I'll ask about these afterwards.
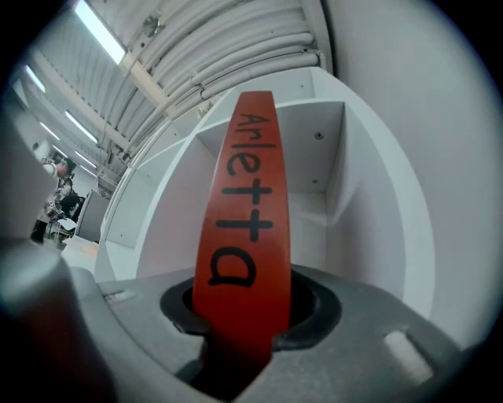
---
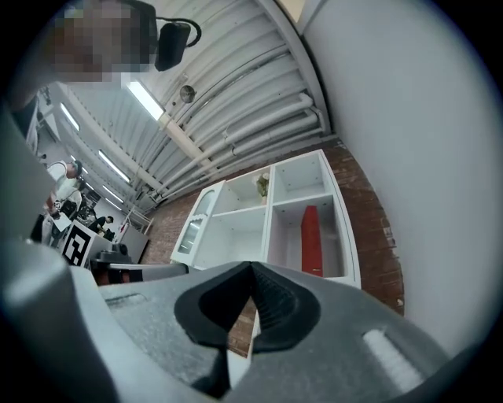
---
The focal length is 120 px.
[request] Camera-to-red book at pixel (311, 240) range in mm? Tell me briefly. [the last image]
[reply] Somewhere near 355 millimetres.
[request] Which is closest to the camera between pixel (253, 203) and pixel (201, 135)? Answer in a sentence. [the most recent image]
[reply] It's pixel (253, 203).
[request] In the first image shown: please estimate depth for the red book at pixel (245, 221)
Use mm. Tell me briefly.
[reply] 61 millimetres.
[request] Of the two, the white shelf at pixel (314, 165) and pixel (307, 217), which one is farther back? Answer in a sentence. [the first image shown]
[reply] I think pixel (307, 217).
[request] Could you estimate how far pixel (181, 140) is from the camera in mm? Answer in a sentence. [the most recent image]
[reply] I'd estimate 1662 millimetres.
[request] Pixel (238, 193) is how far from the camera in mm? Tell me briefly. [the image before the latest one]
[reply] Somewhere near 68 millimetres.
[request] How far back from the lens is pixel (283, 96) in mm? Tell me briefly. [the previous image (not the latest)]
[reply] Close to 345 millimetres.
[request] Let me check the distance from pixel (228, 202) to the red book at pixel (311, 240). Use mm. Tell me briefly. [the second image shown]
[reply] Somewhere around 701 millimetres.
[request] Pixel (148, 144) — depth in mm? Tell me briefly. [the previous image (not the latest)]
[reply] Estimated at 429 millimetres.
